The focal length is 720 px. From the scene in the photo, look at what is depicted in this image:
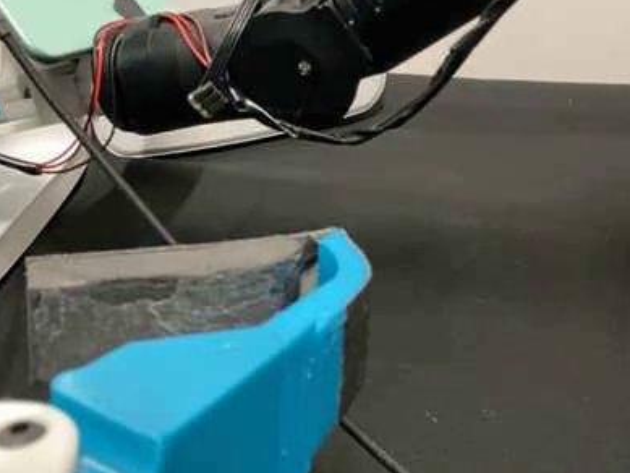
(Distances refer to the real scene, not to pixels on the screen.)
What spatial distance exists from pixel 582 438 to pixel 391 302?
121mm

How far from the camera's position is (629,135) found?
602 millimetres

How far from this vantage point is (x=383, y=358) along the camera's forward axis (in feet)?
1.249

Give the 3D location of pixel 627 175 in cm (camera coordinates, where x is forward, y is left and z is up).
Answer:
(54.3, -21.9, 4.5)

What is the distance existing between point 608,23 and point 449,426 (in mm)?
484

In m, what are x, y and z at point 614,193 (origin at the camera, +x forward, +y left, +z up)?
(0.523, -0.202, 0.031)

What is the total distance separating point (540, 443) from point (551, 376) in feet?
0.146

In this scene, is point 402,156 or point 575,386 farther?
point 402,156

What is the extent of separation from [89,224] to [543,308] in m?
0.305

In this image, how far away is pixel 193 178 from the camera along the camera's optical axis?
572 millimetres

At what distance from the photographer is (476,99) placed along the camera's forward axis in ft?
2.256

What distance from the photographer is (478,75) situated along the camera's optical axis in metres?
0.733

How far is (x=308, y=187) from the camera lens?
549 millimetres

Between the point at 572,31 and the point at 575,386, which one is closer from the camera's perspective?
the point at 575,386

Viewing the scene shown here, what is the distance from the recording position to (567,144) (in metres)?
0.593

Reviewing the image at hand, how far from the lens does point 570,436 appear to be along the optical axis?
13.24 inches

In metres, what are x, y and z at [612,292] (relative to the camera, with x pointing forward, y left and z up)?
(0.424, -0.161, -0.029)

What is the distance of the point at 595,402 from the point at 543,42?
0.444 meters

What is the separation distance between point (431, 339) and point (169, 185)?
26.1 cm

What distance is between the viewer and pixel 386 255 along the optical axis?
464 millimetres
